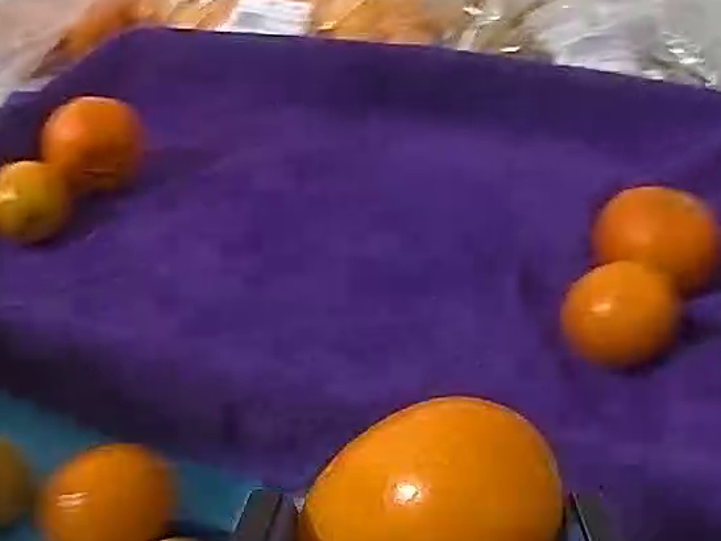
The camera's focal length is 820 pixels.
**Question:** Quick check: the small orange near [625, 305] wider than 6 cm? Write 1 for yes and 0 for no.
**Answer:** 0

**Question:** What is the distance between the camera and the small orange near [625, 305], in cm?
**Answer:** 23.2

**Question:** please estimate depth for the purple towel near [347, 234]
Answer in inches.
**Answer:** 11.9

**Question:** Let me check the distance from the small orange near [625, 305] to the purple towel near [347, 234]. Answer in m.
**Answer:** 0.115

